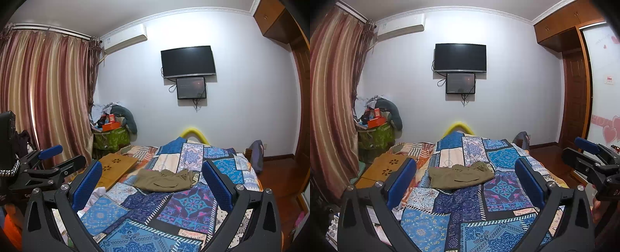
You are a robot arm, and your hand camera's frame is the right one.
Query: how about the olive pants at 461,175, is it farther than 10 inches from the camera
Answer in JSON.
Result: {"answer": true}
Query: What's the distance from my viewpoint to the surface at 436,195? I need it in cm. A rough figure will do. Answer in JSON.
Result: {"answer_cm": 47}
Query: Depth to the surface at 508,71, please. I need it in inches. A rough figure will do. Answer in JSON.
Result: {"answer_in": 65}
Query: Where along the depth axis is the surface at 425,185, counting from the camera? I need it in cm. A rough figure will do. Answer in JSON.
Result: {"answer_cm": 52}
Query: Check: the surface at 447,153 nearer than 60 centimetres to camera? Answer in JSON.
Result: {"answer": false}
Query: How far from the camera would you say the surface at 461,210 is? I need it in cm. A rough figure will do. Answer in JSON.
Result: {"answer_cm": 33}
